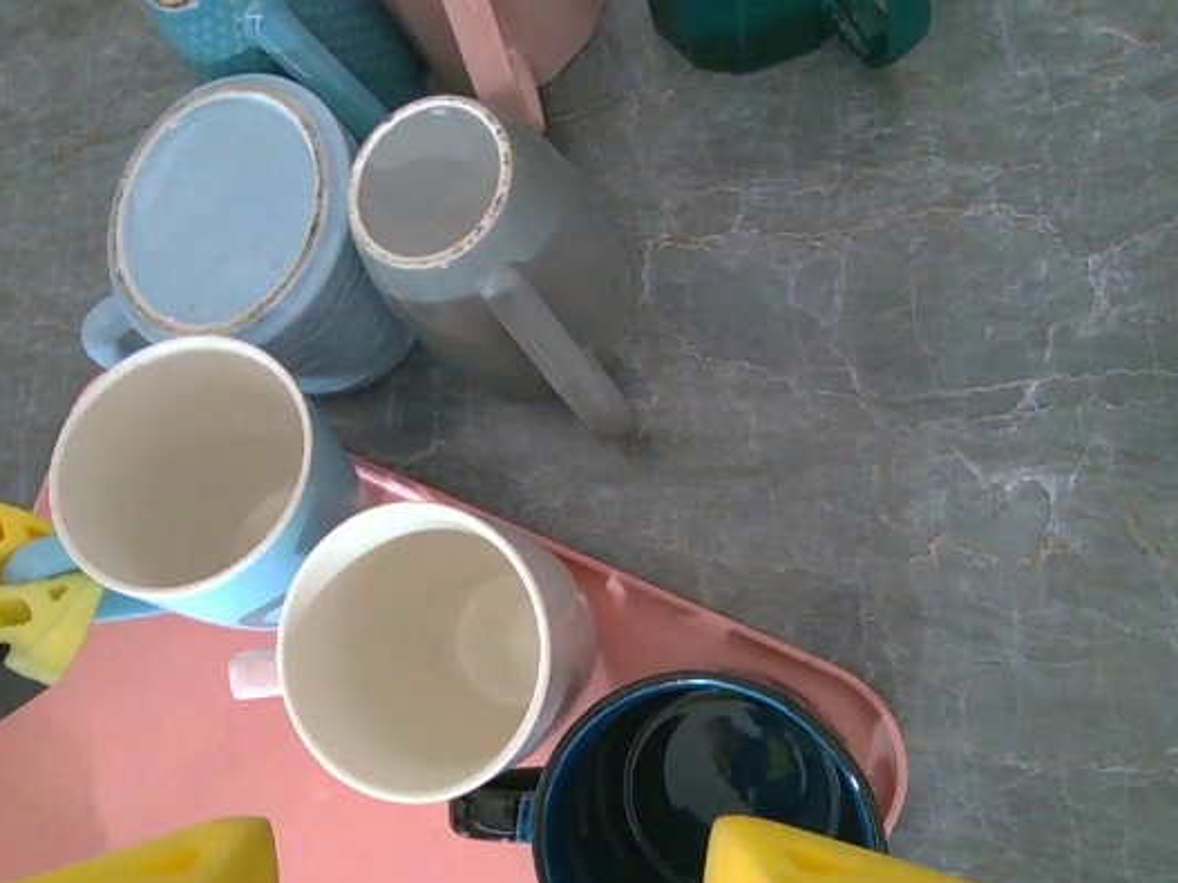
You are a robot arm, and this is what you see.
<question>After rotating the picture a whole turn, is the dark blue mug at (682, 749) on the left or right of the pale blue mug at (343, 45)?</question>
<answer>right</answer>
<question>Would sliding the dark blue mug at (682, 749) rightward in the image start closing the horizontal gap to the pale blue mug at (343, 45)?</question>
<answer>no</answer>
